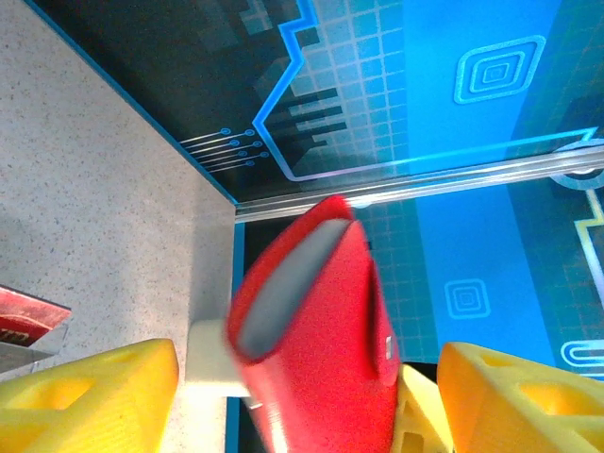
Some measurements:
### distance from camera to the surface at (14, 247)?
35.0 cm

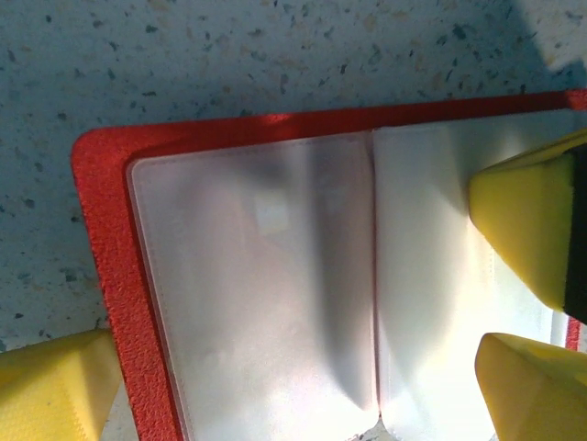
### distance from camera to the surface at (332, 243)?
9.9 cm

